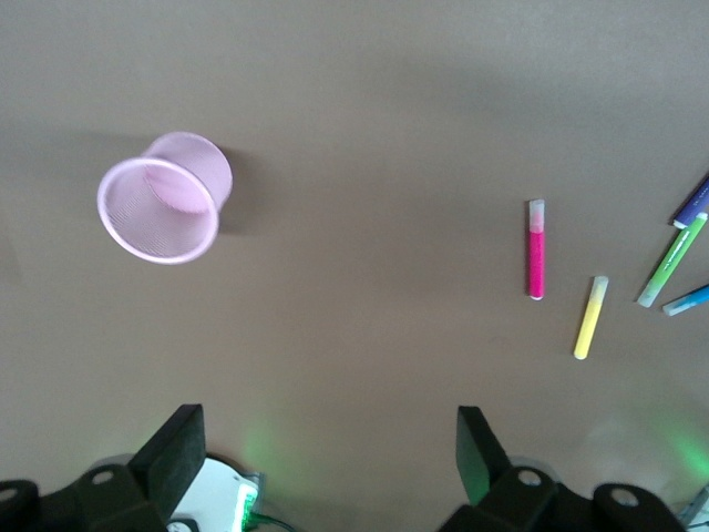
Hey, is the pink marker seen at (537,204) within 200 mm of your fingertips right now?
No
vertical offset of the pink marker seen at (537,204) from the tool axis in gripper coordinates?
107 mm up
